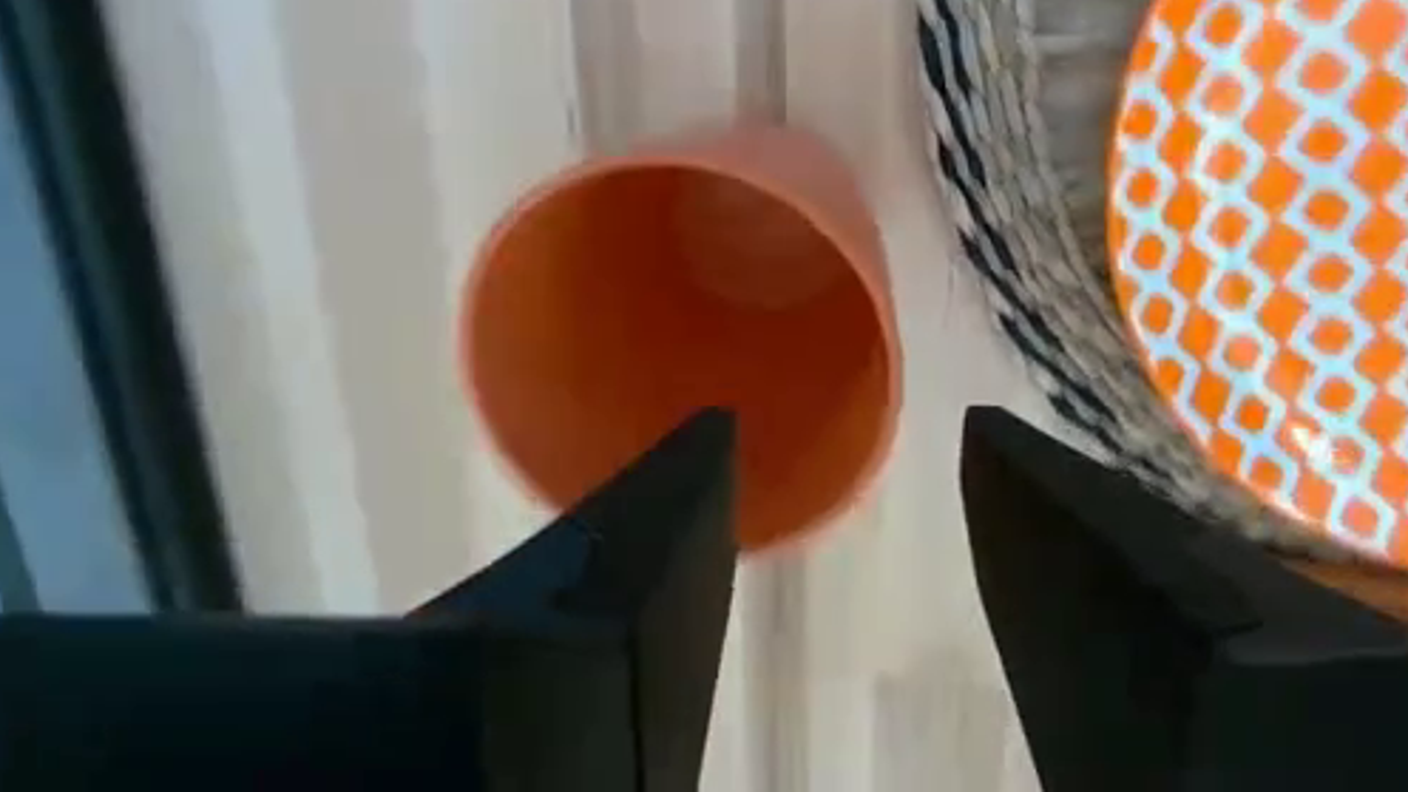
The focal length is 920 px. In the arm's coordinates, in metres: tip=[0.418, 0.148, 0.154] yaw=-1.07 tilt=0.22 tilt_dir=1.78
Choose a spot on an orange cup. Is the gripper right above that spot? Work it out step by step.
Orange cup: at (682, 353)
Going straight down, the gripper lands at: (921, 226)
Offset right in the image ≈ -0.044 m
Offset up in the image ≈ -0.015 m
Image right, in the arm's axes = (cos(yaw), sin(yaw)) = (cos(-1.07), sin(-1.07)) = (0.480, -0.877)
Image up, in the arm's axes = (-sin(yaw), cos(yaw)) = (0.877, 0.480)
Move = offset right * image right + offset up * image up = -0.044 * (0.480, -0.877) + (-0.015) * (0.877, 0.480) = (-0.034, 0.031) m
New position = tip + move = (0.418, 0.148) + (-0.034, 0.031) = (0.384, 0.179) m
Length of the move = sqrt((-0.034)^2 + 0.031^2) = 0.046 m
Lined up (within 0.02 m)? 0.046 >= 0.02, so no
